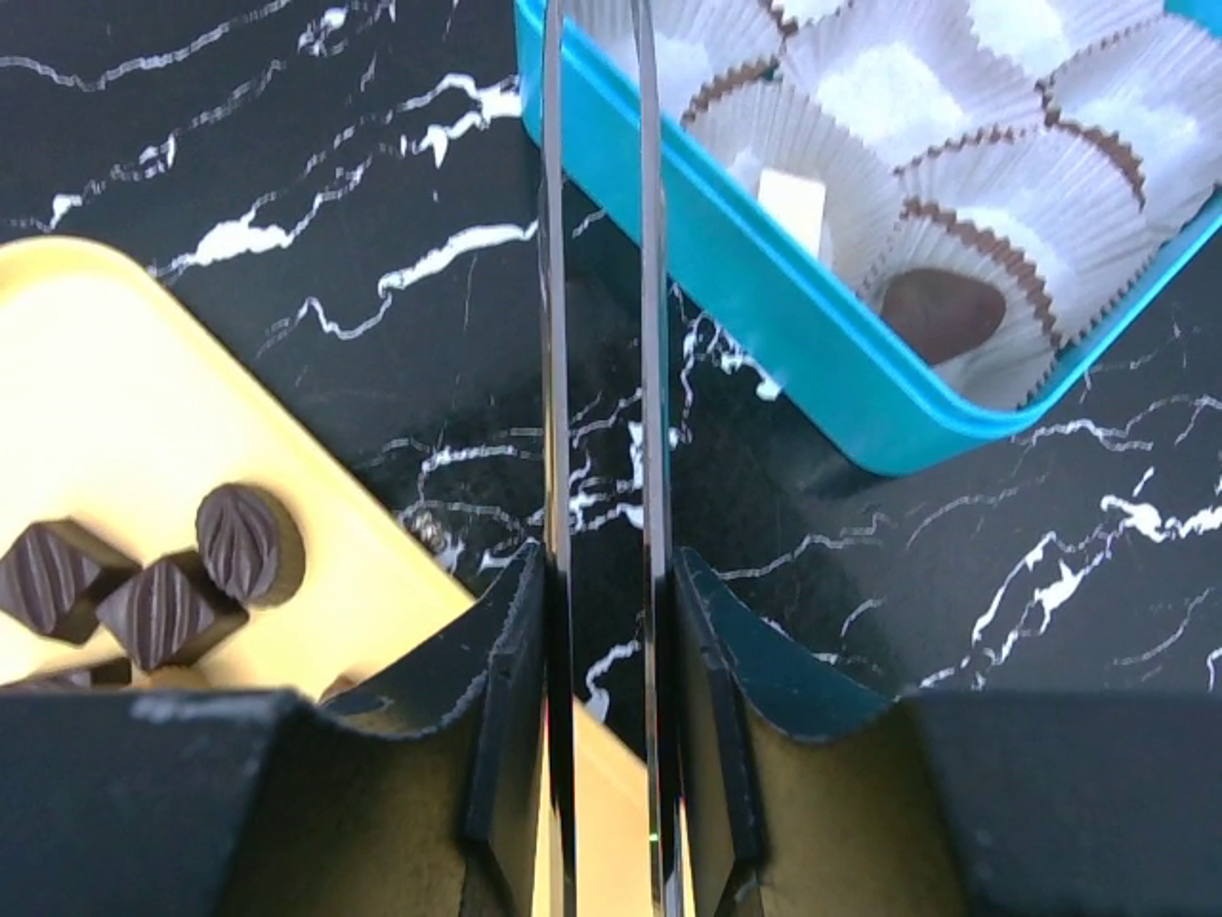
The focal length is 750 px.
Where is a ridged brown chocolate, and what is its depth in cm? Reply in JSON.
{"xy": [58, 572], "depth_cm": 19.1}
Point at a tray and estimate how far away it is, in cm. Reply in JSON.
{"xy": [837, 362], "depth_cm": 19.9}
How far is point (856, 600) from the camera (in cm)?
22.4
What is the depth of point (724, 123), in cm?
22.5
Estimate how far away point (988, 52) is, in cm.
23.4
